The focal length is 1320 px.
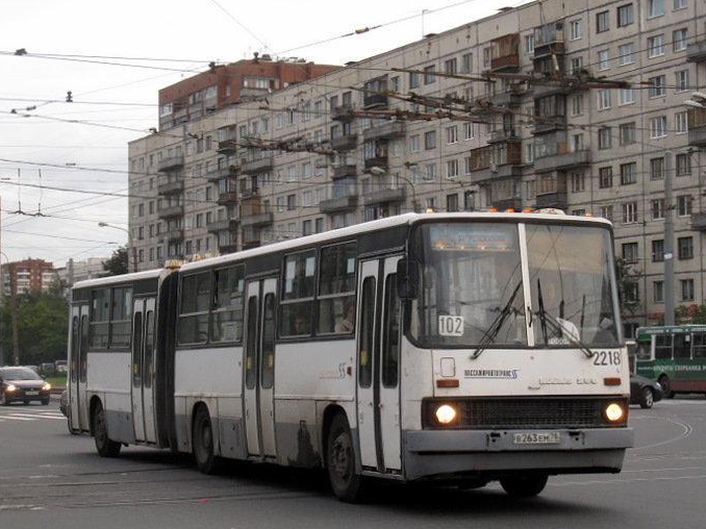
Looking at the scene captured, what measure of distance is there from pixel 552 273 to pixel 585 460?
1.72m

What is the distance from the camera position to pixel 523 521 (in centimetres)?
1127

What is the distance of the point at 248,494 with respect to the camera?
47.1 ft

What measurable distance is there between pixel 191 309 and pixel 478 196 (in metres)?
58.7

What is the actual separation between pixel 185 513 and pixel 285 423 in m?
2.34

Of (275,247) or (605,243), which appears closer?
(605,243)

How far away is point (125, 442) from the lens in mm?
19916

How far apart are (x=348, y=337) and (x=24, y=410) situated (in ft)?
101

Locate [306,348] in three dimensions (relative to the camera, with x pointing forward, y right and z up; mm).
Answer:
(14072, -493, -893)

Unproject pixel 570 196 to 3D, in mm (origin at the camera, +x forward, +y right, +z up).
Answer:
(71382, 11767, 3697)

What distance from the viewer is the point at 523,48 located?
72868 mm

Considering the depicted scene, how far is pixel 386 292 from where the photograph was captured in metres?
12.4

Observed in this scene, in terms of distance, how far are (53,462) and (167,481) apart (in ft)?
13.1

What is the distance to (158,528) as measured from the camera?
11.3 metres

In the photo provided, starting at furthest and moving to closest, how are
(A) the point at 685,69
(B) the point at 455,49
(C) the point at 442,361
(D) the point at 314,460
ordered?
(B) the point at 455,49 > (A) the point at 685,69 > (D) the point at 314,460 > (C) the point at 442,361

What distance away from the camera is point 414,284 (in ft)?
38.3

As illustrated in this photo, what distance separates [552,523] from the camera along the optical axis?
1109 centimetres

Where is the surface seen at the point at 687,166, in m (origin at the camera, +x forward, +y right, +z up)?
(64.93, 16.53, 4.86)

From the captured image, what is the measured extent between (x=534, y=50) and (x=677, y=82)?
29.2 ft

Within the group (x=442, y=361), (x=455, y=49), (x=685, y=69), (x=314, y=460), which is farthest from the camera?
(x=455, y=49)

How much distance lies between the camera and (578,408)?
11.8 metres

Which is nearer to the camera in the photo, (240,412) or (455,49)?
(240,412)

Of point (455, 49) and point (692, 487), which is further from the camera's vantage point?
point (455, 49)
